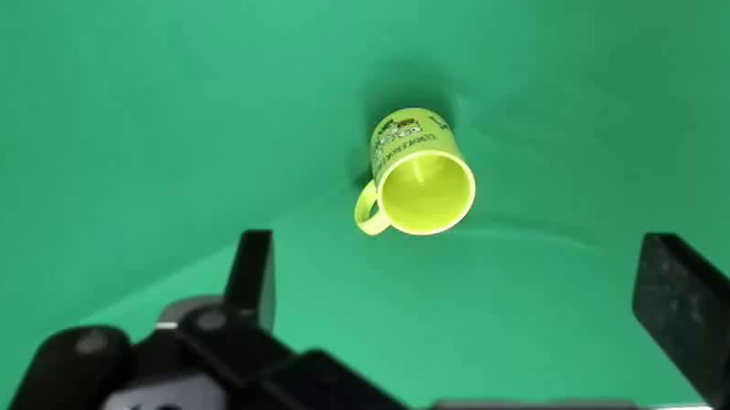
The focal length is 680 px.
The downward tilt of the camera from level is 59°.
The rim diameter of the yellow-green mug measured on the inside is 3.3 in.
